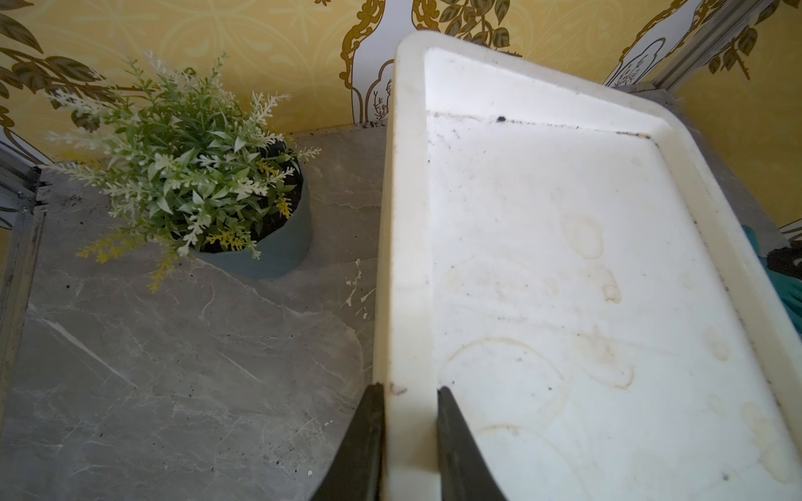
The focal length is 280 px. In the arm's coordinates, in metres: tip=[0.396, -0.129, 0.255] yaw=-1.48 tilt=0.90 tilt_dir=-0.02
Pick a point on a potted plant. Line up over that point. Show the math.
Potted plant: pixel (195, 174)
Spot straight below the gripper: (403, 402)
Offset right in the picture ≈ -0.131 m
Offset up in the picture ≈ 0.123 m
Picture right, in the arm's axes = (cos(yaw), sin(yaw)) = (cos(-1.48), sin(-1.48)) = (0.091, -0.996)
Picture up, in the arm's axes = (-sin(yaw), cos(yaw)) = (0.996, 0.091)
Move = offset right × picture right + offset up × picture up = -0.131 × (0.091, -0.996) + 0.123 × (0.996, 0.091) = (0.111, 0.142) m
Goal = tip + move = (0.396, -0.129) + (0.111, 0.142) = (0.507, 0.013) m
Length of the move = √(0.111² + 0.142²) = 0.180 m
Lined up before the move (within 0.02 m)? 0.180 ≥ 0.02, so no
